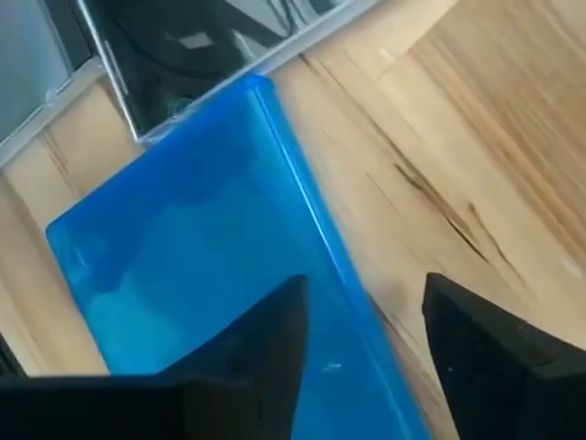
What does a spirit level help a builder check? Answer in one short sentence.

It shows whether a surface is perfectly horizontal or vertical.

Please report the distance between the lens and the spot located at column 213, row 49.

13.9 cm

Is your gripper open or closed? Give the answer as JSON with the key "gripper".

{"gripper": "open"}

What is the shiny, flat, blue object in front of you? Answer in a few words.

A blue plastic case

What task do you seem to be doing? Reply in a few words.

Picking up a disc case

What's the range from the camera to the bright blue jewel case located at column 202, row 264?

14.9 cm

